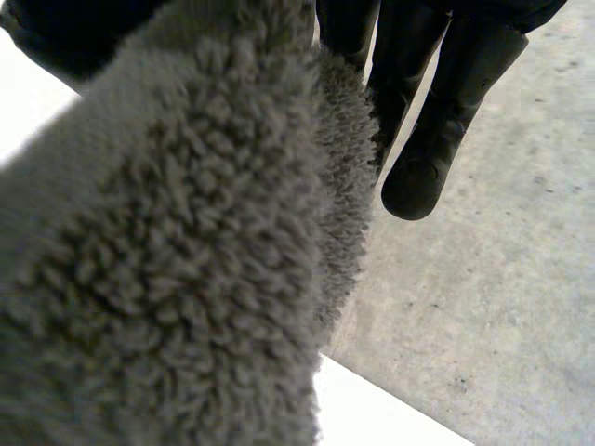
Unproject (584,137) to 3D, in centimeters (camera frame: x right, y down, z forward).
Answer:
(40.5, -11.6, 50.7)

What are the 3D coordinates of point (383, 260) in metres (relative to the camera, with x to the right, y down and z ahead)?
(0.153, 0.070, 0.630)

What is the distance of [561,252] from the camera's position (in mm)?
509

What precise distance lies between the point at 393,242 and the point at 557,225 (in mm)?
234

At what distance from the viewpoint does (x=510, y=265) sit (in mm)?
538

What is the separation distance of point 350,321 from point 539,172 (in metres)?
0.380

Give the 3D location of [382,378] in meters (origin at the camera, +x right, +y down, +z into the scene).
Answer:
(0.149, 0.268, 0.615)

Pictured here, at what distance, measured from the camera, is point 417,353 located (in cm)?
59.1

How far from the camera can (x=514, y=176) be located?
54.5 centimetres

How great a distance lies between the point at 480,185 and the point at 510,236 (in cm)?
8.9

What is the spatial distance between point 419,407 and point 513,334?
0.610 ft

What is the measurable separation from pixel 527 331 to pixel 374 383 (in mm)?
252

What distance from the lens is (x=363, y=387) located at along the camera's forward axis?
1.968ft

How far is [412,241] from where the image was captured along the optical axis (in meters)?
0.610

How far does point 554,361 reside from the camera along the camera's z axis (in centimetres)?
50.3

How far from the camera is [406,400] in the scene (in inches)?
23.31

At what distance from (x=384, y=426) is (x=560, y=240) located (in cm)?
36.3

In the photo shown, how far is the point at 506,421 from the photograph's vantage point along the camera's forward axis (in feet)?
1.722
